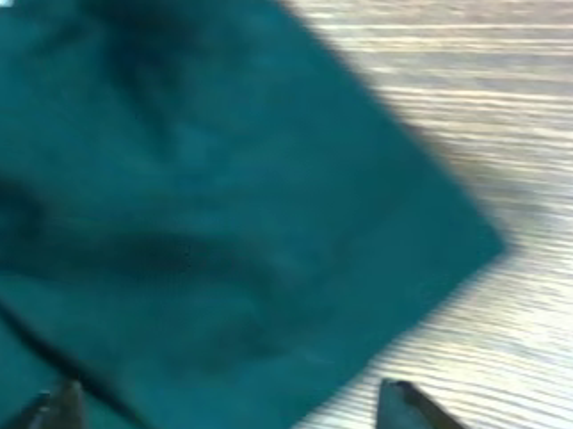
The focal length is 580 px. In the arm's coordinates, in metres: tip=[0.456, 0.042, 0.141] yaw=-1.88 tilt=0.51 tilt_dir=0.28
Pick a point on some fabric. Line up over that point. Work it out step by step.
Fabric: pixel (80, 184)
Where the gripper would land: (350, 278)
Gap right in the image ~ -0.120 m
Gap up in the image ~ 0.037 m
Image right, in the arm's axes = (cos(yaw), sin(yaw)) = (cos(-1.88), sin(-1.88)) = (-0.304, -0.953)
Image up, in the arm's axes = (-sin(yaw), cos(yaw)) = (0.953, -0.304)
Move = gap right * image right + gap up * image up = -0.120 * (-0.304, -0.953) + 0.037 * (0.953, -0.304) = (0.072, 0.103) m
New position = tip + move = (0.456, 0.042) + (0.072, 0.103) = (0.528, 0.145) m
Distance to move = sqrt(0.072**2 + 0.103**2) = 0.126 m
Lined up to begin with (within 0.02 m)? 0.126 >= 0.02, so no
